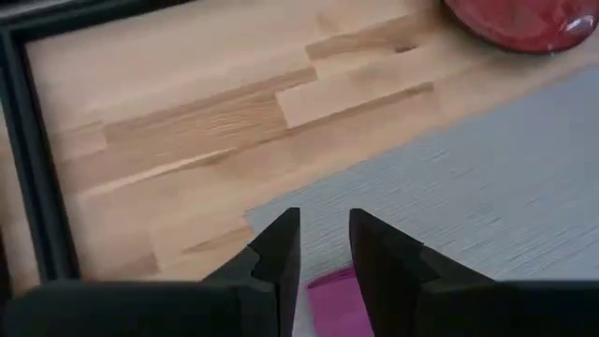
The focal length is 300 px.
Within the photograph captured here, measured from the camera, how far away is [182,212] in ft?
0.964

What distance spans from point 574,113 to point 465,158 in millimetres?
154

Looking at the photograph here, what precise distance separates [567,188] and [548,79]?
0.440 feet

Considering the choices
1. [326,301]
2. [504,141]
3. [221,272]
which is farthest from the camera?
[504,141]

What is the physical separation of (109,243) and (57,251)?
0.040 meters

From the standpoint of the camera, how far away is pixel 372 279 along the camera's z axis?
84 mm

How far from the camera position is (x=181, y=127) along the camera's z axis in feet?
1.026

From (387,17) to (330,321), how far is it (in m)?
0.344

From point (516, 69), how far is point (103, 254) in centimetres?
49.3

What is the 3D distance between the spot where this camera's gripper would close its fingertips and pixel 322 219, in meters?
0.195

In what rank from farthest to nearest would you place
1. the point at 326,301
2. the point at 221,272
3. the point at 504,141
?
1. the point at 504,141
2. the point at 326,301
3. the point at 221,272

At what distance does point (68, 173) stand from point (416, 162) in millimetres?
352

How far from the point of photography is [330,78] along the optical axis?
0.339m

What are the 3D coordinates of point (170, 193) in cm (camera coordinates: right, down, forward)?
(-12.9, 2.1, 29.7)

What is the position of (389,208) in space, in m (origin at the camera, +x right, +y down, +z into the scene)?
(0.090, 0.037, 0.310)

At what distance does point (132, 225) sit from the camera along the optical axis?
28.8 cm

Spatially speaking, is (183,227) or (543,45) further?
(543,45)

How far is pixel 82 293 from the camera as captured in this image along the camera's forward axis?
34mm

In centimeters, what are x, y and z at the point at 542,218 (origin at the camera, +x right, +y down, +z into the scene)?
(25.7, 4.9, 32.0)

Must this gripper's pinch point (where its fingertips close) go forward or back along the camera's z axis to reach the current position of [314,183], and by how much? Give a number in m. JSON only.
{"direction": "forward", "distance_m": 0.200}

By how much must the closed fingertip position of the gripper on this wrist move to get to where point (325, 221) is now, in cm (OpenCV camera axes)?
(1.3, 3.0, 19.3)

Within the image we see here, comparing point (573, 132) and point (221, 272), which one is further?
point (573, 132)

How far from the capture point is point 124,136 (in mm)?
307

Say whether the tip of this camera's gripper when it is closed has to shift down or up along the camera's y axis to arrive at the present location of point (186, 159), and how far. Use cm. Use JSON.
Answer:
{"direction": "up", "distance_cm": 3.2}

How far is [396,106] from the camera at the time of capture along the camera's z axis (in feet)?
1.106

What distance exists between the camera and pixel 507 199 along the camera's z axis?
32.2cm
